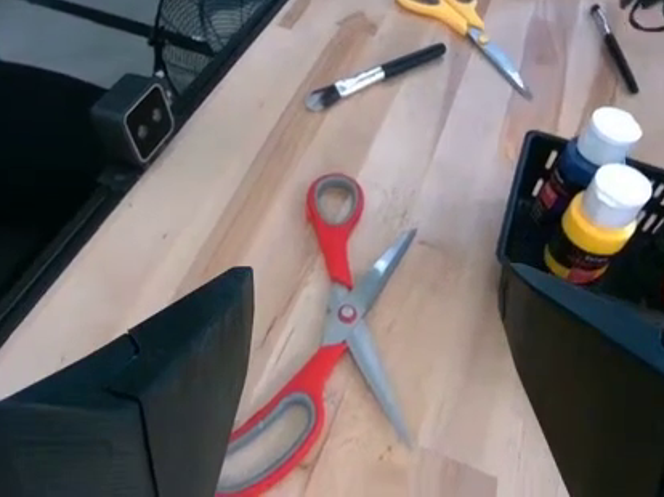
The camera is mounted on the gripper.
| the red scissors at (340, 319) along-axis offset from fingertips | 16.6 cm |
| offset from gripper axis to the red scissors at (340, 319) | Left 1.0 cm, down 11.3 cm |
